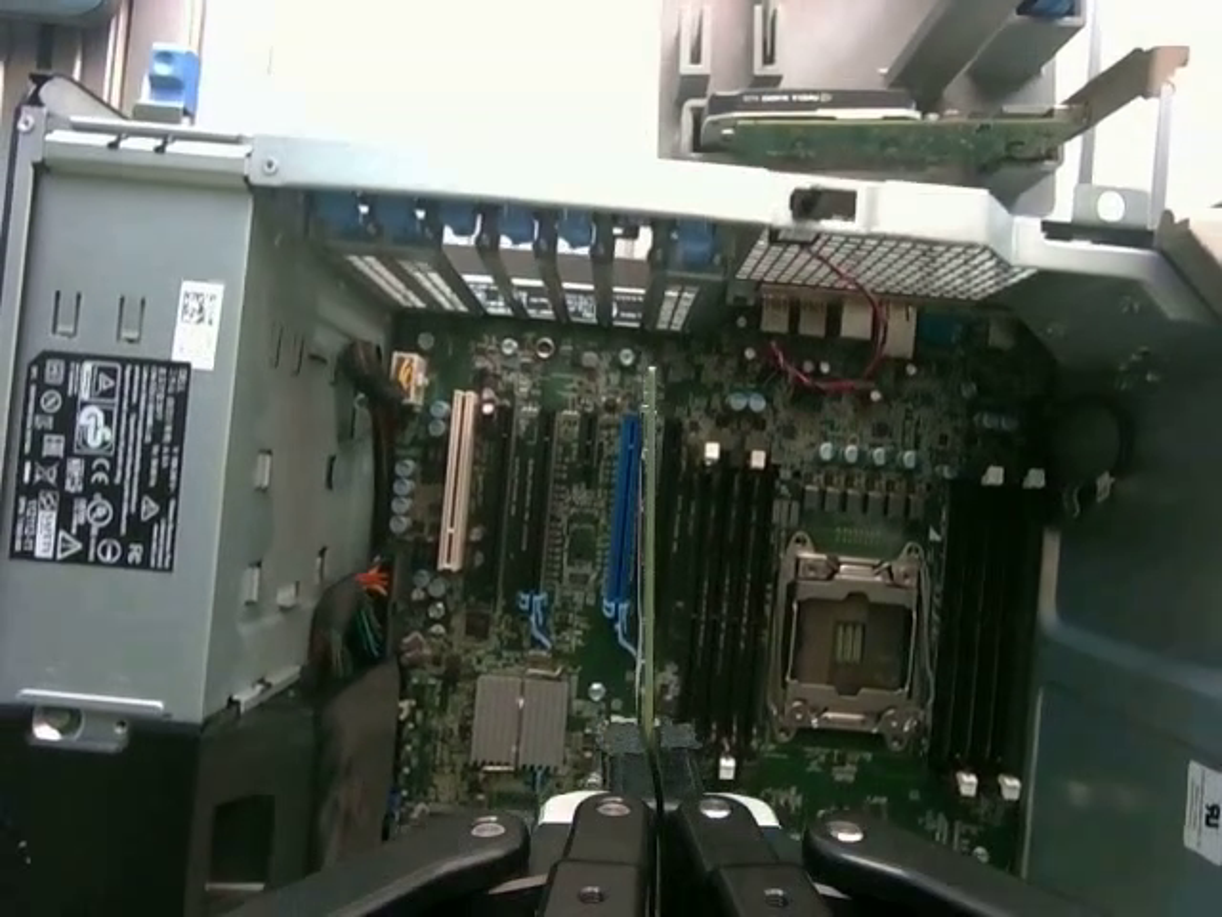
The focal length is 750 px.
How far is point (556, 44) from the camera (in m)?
0.40
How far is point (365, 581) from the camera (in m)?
0.33
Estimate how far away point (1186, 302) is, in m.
0.24
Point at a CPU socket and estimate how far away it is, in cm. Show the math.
Pixel: (850, 629)
Opposite edges: (841, 731), (859, 558)
Span in the image = √((859 - 841)² + (731 - 558)²) = 174 px
Actual span ≈ 8.5 cm
Depth = focal length · actual span / span in the image = 750 · 8.5 / 174 = 36.6 cm
